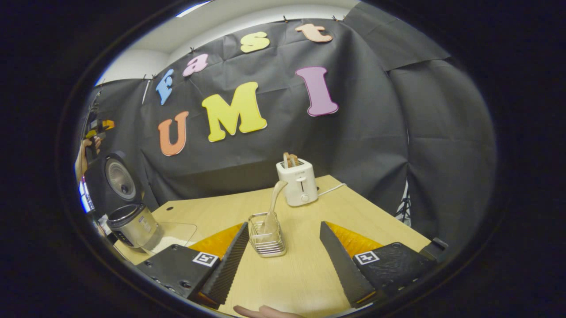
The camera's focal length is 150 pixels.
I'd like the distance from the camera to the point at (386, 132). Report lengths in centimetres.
59.4cm
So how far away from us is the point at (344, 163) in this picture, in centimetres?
70.7cm
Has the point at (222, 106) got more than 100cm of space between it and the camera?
nope
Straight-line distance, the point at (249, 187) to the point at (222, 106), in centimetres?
52.9cm
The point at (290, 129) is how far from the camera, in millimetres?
680mm
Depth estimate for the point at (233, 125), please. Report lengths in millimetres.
694mm
